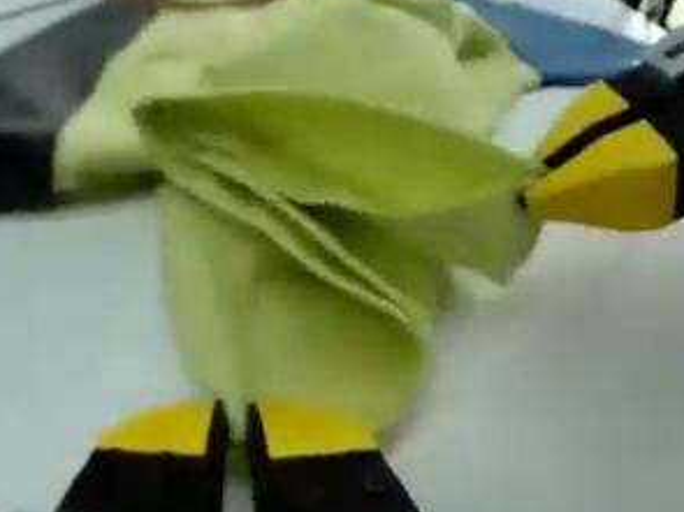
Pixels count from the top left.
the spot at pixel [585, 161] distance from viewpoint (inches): 5.2
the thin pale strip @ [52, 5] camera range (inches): 9.8
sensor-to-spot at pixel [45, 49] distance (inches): 8.2
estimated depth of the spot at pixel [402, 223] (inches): 5.9
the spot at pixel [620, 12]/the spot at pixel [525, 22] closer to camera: spot at pixel [525, 22]
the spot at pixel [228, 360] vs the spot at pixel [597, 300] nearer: spot at pixel [228, 360]
